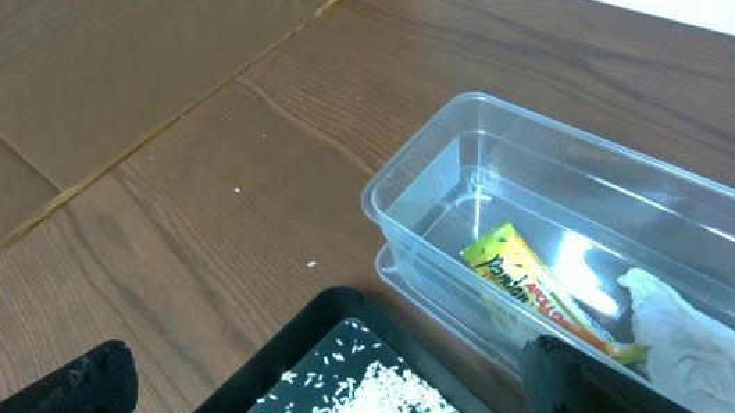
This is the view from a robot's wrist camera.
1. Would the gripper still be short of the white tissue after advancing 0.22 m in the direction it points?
nope
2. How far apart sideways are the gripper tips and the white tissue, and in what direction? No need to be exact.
right: 0.23 m
